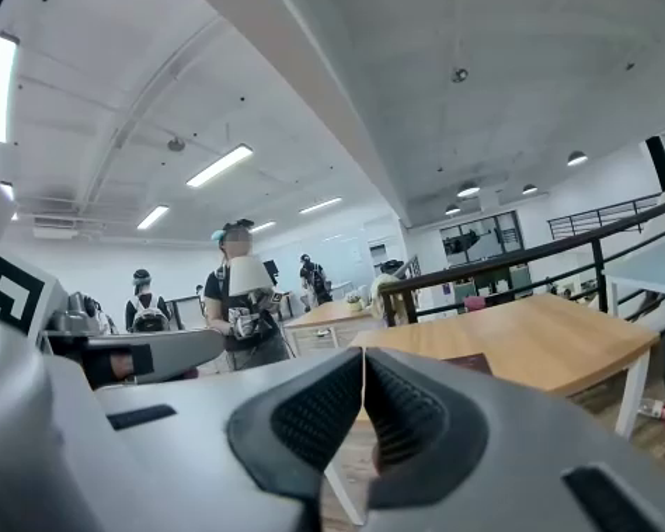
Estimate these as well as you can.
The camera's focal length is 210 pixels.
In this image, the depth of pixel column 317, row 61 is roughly 2.5 feet.
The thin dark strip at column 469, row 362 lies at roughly 2.0 feet from the camera.
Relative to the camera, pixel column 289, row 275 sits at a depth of 22.4 feet.
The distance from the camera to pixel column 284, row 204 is 20.9 feet.
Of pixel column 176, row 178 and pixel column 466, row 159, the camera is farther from pixel column 466, row 159.
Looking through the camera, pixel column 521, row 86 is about 6.3 feet away.
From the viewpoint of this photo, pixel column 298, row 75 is 2.7 feet away.
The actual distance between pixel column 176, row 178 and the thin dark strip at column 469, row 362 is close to 17.4 feet.
